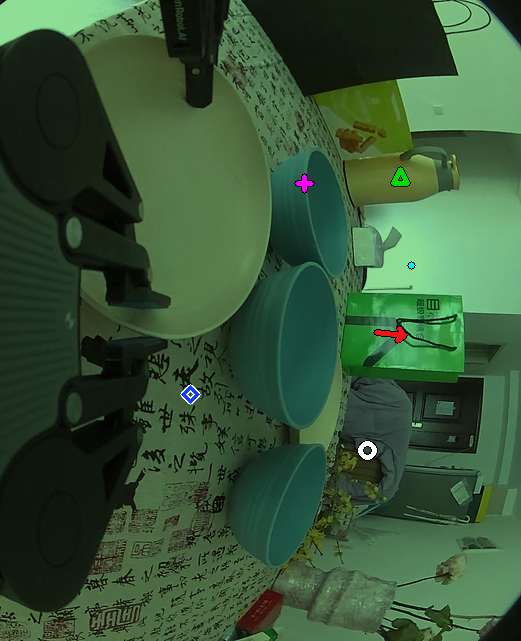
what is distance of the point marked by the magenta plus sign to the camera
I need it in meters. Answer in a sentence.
In camera coordinates, the point marked by the magenta plus sign has a depth of 0.250 m.
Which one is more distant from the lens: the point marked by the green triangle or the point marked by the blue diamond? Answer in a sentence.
Of the point marked by the green triangle and the point marked by the blue diamond, the camera is farther from the point marked by the green triangle.
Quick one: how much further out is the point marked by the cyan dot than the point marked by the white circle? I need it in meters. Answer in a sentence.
The front-to-back separation from the point marked by the white circle back to the point marked by the cyan dot is 1.706 m.
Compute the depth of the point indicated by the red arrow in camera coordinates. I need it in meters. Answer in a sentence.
From the viewpoint of this photo, the point indicated by the red arrow is 0.557 m away.
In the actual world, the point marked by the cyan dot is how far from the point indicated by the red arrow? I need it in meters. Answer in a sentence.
The distance of the point marked by the cyan dot from the point indicated by the red arrow is about 2.785 m.
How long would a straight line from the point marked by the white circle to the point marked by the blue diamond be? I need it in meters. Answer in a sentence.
The point marked by the white circle and the point marked by the blue diamond sit about 1.110 m from each other.
